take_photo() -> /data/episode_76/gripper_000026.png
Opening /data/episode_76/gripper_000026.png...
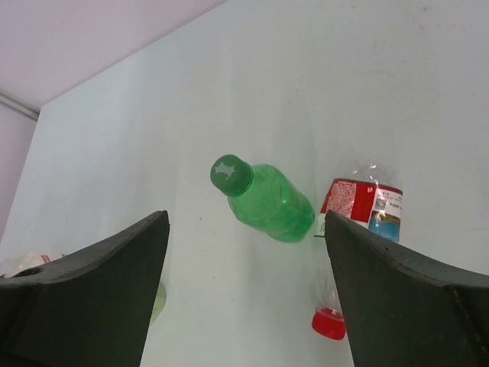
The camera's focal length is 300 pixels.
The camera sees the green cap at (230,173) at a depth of 23.2 cm.
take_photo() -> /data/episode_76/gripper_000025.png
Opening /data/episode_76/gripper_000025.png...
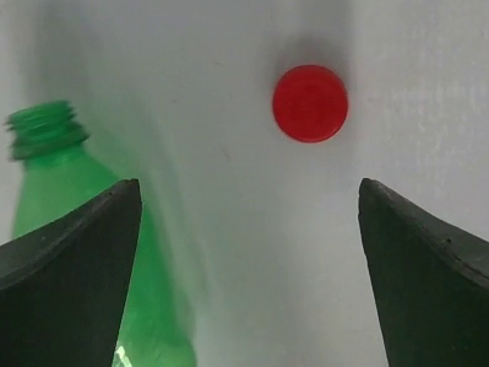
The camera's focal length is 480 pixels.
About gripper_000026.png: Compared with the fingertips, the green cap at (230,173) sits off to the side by 1.2 cm left.
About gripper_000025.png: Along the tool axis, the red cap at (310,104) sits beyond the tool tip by 5.6 cm.
